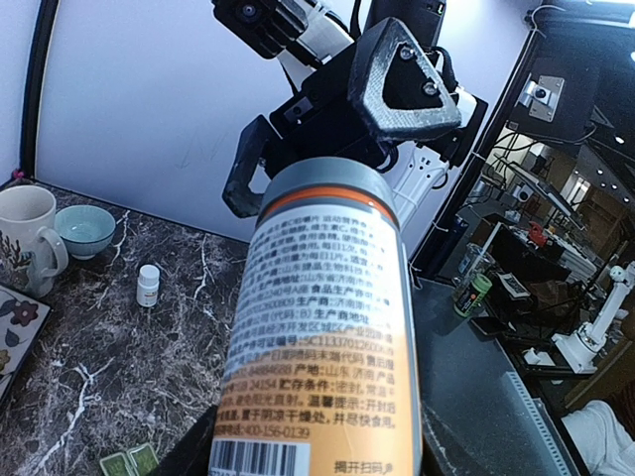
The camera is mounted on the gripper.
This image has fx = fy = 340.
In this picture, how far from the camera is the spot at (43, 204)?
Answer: 0.357 meters
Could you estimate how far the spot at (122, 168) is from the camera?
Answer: 0.659 meters
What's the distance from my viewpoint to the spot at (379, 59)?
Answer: 0.129 meters
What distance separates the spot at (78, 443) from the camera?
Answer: 0.256 meters
